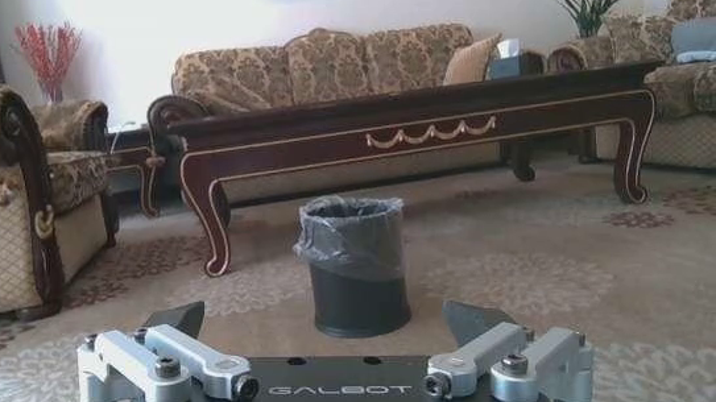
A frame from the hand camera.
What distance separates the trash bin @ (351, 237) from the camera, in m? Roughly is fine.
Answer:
1.08
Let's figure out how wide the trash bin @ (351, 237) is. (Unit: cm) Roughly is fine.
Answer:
20
